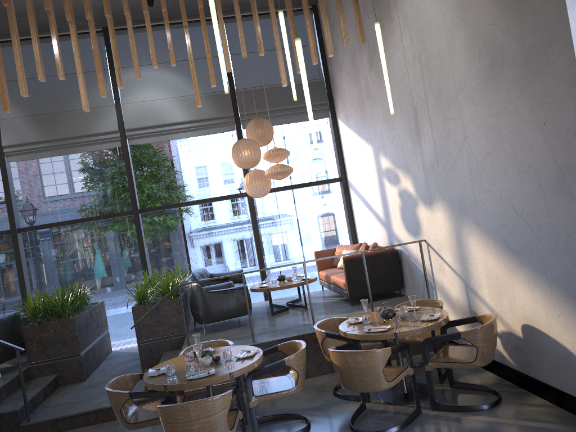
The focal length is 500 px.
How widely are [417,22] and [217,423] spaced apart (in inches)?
182

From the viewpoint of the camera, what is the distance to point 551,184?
12.6ft

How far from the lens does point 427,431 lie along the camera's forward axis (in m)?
4.14

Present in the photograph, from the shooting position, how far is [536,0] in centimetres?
367

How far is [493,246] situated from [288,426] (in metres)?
2.60

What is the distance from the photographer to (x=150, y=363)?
710 centimetres

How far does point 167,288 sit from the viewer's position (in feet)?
23.9

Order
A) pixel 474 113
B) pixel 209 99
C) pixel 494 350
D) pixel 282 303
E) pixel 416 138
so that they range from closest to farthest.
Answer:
pixel 494 350, pixel 474 113, pixel 416 138, pixel 282 303, pixel 209 99

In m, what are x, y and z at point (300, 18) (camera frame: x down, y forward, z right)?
(-3.75, 9.49, 0.23)

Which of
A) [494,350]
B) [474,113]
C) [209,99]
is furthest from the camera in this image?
[209,99]

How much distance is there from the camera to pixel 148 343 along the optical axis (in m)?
7.11

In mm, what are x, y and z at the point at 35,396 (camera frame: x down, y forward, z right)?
(2208, 6089, -3080)

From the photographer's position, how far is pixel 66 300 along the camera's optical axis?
279 inches

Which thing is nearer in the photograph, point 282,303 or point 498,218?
point 498,218

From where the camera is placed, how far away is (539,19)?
145 inches

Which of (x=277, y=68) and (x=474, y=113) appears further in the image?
(x=277, y=68)

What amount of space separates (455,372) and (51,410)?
15.3ft

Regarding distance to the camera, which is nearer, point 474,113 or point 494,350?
point 494,350

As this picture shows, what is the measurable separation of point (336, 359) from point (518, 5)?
320 cm

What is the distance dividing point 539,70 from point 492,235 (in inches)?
64.6

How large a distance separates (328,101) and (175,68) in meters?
2.89

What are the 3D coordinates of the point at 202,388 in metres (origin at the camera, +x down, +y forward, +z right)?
(1.70, 4.91, -0.84)

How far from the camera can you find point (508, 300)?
4.70 meters
